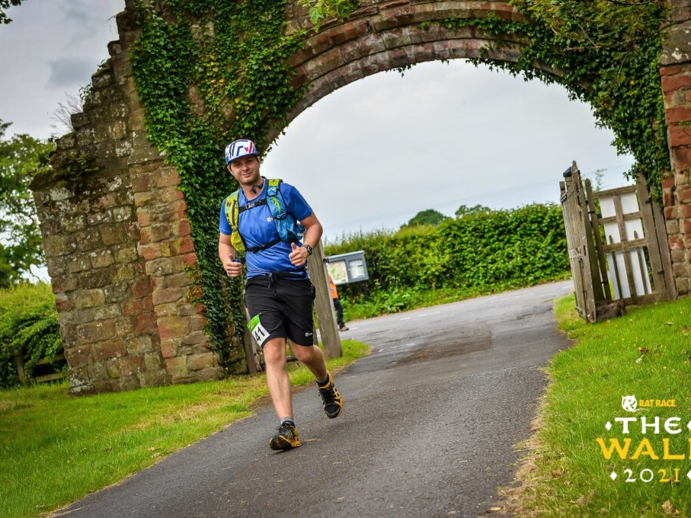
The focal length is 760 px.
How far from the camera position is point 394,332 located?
17120 millimetres

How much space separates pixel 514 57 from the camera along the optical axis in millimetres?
12059

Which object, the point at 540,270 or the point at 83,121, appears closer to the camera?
the point at 83,121

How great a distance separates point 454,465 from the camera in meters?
4.54

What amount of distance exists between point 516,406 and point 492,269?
18887 mm

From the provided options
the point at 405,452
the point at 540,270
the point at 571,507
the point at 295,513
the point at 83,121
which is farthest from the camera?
the point at 540,270

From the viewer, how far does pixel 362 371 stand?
10810 millimetres

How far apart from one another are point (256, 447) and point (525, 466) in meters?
2.85

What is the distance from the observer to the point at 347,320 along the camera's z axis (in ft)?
82.4

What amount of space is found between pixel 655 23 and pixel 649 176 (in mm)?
2158

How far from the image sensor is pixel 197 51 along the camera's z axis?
12.6 m

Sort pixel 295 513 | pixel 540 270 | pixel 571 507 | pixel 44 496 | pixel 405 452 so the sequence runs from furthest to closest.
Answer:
1. pixel 540 270
2. pixel 44 496
3. pixel 405 452
4. pixel 295 513
5. pixel 571 507

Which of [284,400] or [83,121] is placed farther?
[83,121]

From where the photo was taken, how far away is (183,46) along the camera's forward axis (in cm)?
1261

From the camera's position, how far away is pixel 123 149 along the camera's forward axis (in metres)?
12.6

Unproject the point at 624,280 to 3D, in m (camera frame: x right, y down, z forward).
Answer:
(4.23, 0.33, 11.44)

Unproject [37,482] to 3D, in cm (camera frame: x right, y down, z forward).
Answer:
(-266, 194, 664)

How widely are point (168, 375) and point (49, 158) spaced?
13.9 feet

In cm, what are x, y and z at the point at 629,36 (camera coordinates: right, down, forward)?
(409, -320, 1086)

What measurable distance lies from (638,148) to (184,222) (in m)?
7.08

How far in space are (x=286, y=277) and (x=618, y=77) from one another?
11.3 feet

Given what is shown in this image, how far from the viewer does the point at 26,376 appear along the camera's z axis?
17.1 metres
